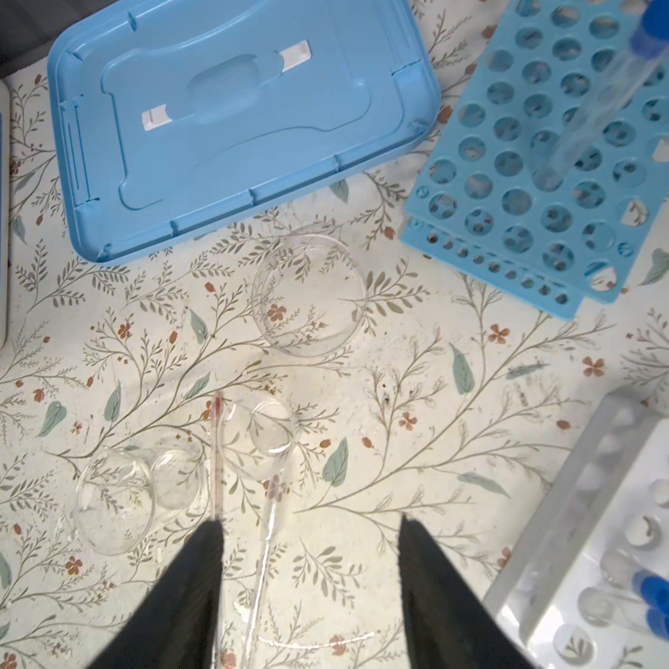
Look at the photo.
Euclidean distance to the small white rack @ [606, 522] from fingertips: 19.6 cm.
